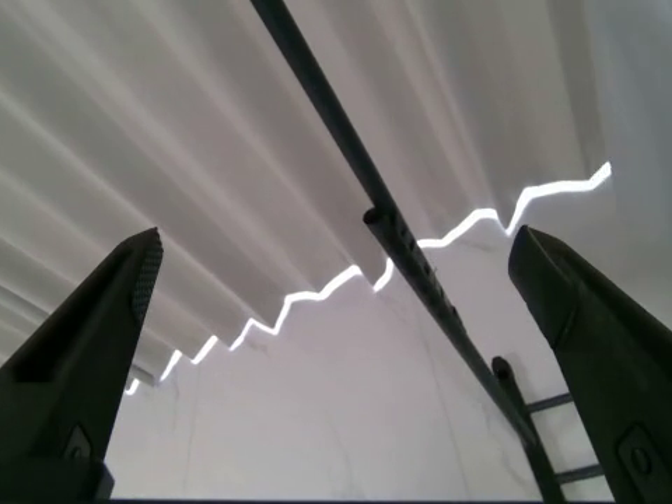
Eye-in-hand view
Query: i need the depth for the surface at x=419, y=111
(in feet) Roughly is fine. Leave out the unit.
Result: 4
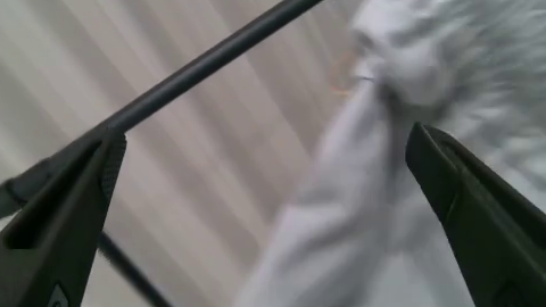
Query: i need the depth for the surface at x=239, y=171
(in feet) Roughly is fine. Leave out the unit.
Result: 4
